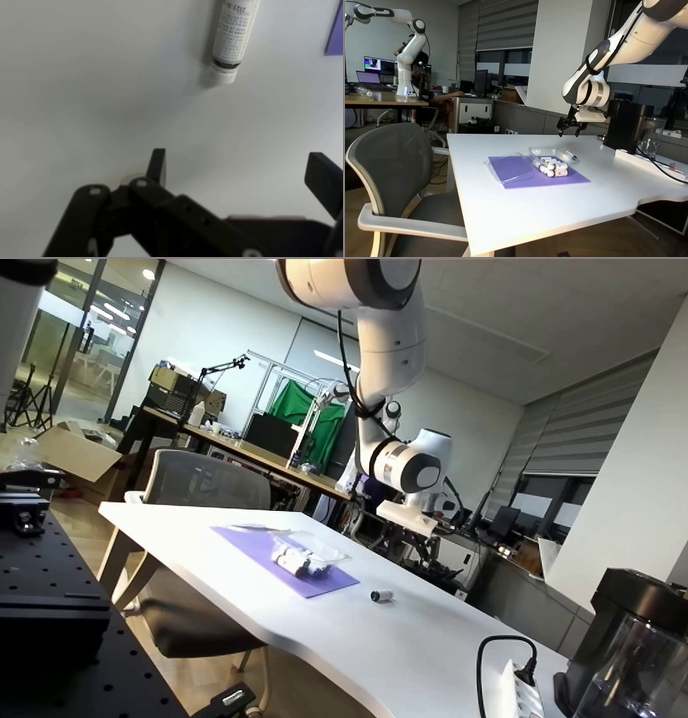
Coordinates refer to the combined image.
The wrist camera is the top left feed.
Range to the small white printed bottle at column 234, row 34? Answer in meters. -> 0.177 meters
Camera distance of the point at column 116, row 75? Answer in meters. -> 0.233 meters
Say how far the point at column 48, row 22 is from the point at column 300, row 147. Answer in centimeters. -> 26.0 centimeters
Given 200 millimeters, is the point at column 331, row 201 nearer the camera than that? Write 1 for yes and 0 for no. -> 1
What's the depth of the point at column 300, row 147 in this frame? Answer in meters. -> 0.270 meters
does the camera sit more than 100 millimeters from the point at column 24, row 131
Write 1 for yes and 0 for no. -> 1
